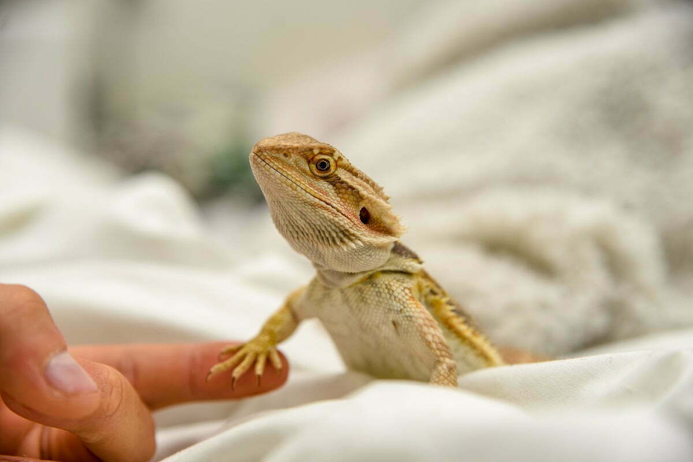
how far the bearded dragon @ column 356, row 274 from point column 592, row 312

Around 127mm.

The bearded dragon @ column 356, row 274 — depth?

174mm, roughly.

Depth of point column 278, row 192 from the viewer?

163mm or so.

Report the depth value at point column 576, row 392.

It's roughly 155mm from the lens.

